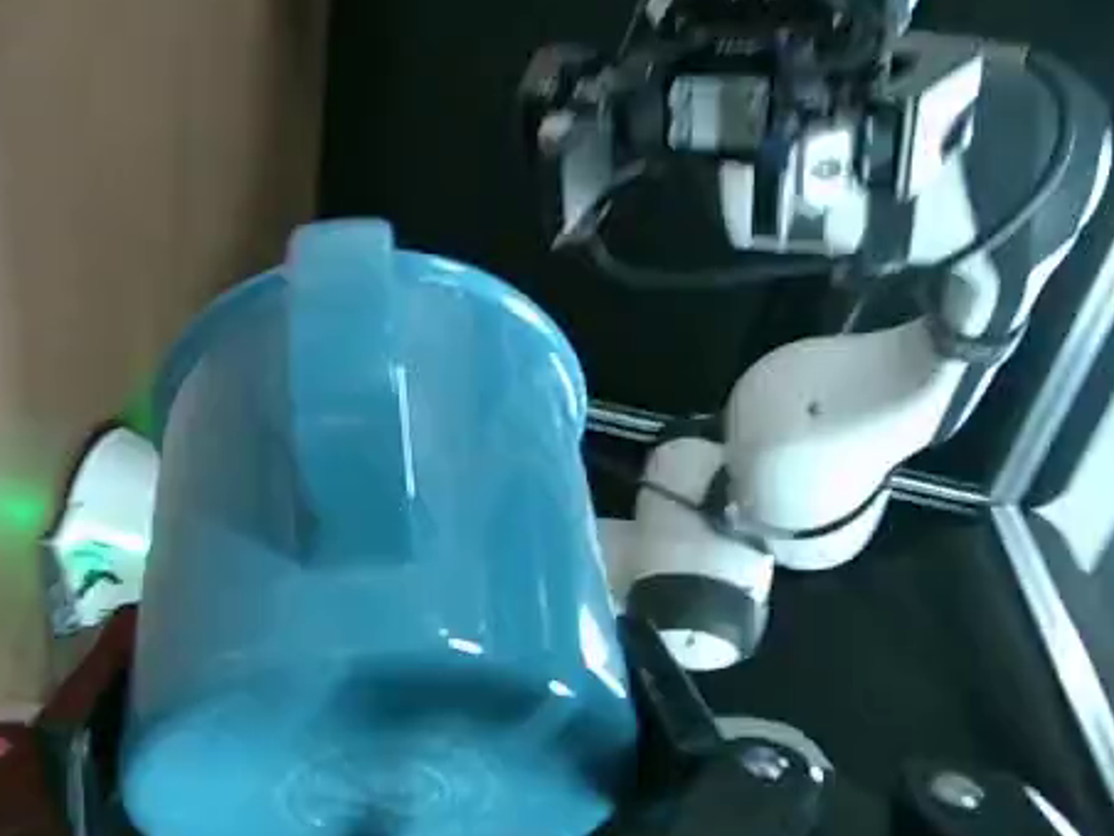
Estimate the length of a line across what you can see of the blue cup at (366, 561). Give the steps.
Real size ≈ 6.2 cm
Endpoints: (154, 535), (607, 592)
Apparent size = √((607 - 154)² + (592 - 535)²) = 457 px
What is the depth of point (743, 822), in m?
0.088
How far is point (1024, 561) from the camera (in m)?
1.335
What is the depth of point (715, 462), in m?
0.642
